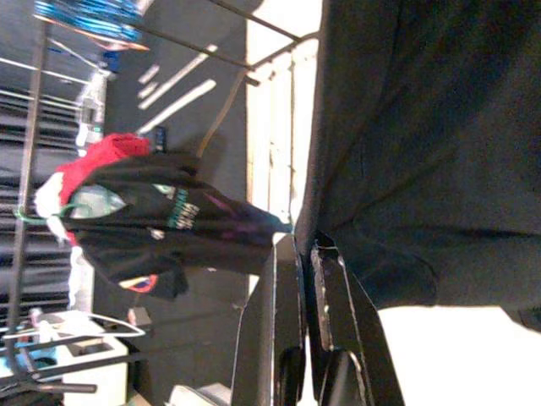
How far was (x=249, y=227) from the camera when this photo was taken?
102.7 centimetres

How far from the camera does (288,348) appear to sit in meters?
0.07

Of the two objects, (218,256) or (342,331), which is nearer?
(342,331)

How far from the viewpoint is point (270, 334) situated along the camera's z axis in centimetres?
6.7

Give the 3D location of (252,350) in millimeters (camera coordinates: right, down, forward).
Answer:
(-4, 30, 68)

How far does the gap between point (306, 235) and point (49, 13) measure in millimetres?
895

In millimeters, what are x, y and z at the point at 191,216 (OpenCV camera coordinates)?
(-223, 44, 925)

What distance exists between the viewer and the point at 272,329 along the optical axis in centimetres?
6.7

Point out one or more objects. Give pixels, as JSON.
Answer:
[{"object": "cloth", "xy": [423, 152]}]

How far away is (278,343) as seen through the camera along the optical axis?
0.07 m

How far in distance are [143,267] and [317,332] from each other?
82.6cm

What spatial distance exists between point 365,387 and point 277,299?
24 mm

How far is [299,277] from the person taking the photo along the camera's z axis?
0.265 ft

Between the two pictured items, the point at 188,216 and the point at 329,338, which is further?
the point at 188,216

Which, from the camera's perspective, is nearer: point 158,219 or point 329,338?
point 329,338

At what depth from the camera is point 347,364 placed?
6.4cm

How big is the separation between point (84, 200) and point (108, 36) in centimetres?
38.8

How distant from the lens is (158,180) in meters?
0.90
